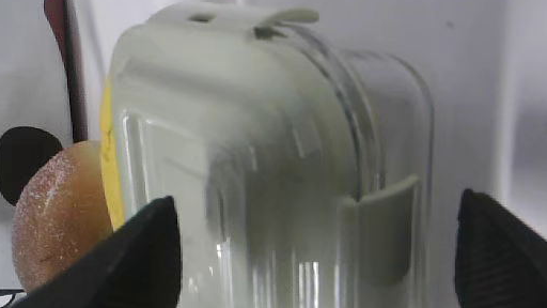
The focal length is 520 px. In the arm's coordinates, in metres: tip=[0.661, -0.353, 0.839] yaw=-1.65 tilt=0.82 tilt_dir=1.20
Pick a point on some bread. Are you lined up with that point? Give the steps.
Bread: pixel (61, 219)
Spot straight below the gripper: (316, 229)
Gap right in the image ≈ -0.196 m
Gap up in the image ≈ -0.059 m
Image right, in the arm's axes = (cos(yaw), sin(yaw)) = (cos(-1.65), sin(-1.65)) = (-0.079, -0.997)
Image up, in the arm's axes = (-sin(yaw), cos(yaw)) = (0.997, -0.079)
Move = gap right · image right + gap up · image up = -0.196 · (-0.079, -0.997) + (-0.059) · (0.997, -0.079) = (-0.043, 0.200) m
Goal = tip + move = (0.661, -0.353) + (-0.043, 0.200) = (0.618, -0.153) m
Length of the move = √((-0.043)² + 0.200²) = 0.205 m
Lined up (within 0.02 m)? 0.205 ≥ 0.02, so no
